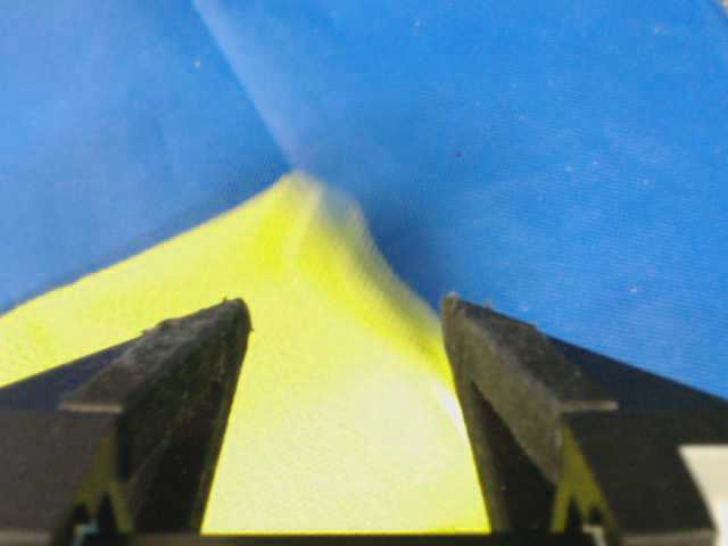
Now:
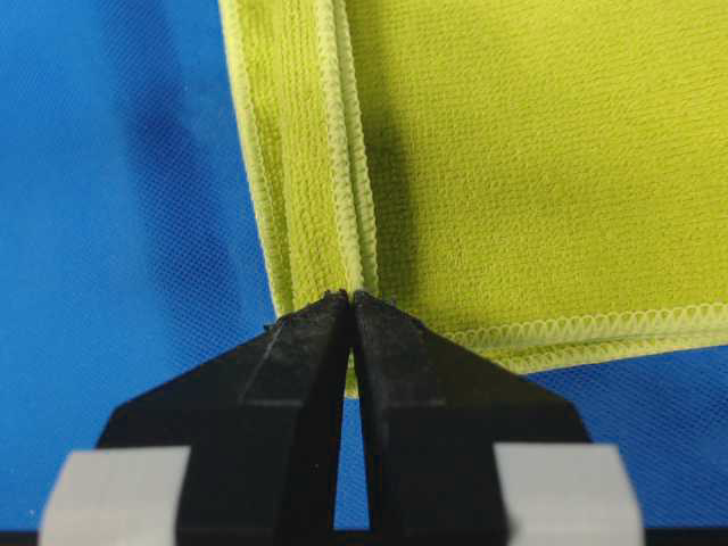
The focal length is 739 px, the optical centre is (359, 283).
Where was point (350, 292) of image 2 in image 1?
moved
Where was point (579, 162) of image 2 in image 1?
out of view
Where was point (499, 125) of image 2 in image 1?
out of view
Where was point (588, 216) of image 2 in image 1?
out of view
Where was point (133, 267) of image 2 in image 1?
out of view
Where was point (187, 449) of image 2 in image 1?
on the gripper
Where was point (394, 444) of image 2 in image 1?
on the gripper
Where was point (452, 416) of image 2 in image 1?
on the gripper
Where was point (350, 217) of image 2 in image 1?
out of view
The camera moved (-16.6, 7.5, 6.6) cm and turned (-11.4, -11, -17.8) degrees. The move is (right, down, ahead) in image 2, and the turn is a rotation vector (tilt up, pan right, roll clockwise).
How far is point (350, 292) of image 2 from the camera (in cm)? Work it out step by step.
Match in image 1: it moved, so can't triangulate
Estimated depth: about 15.1 cm
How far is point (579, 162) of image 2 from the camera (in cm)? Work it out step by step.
Match in image 1: out of view, so can't triangulate
Estimated depth: about 17.3 cm
